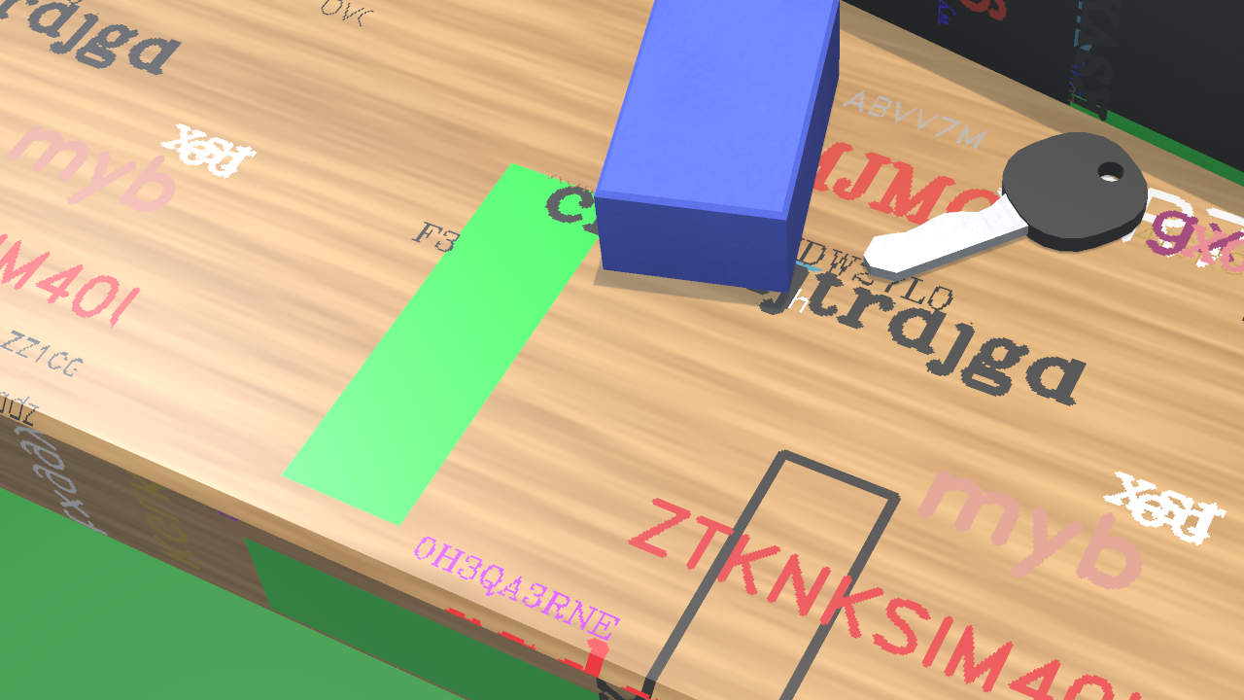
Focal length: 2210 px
Input: What distance is the surface at (163, 349) from the camera at?
Options: 13.2 in | 7.3 in
Output: 13.2 in
Input: Distance of the block seen at (720, 141) from the lens?
Options: 9.1 in | 18.3 in | 12.9 in | 26.1 in
Output: 12.9 in
Input: What is the distance between the camera and the key seen at (1030, 205)?
Options: 13.2 in | 20.0 in
Output: 13.2 in
Input: What's the distance from my viewpoint to the surface at (1125, 54)?
Options: 9.3 in | 13.2 in
Output: 13.2 in
Input: What's the range from the camera to the surface at (701, 246)?
Options: 7.2 in | 12.9 in
Output: 12.9 in
Input: Which has the lower depth value, the surface at (1018, 524) or the surface at (502, 53)?
Options: the surface at (502, 53) | the surface at (1018, 524)
Output: the surface at (1018, 524)
Input: What distance is the surface at (658, 189) from the camera at?
Options: 12.7 in | 6.9 in
Output: 12.7 in
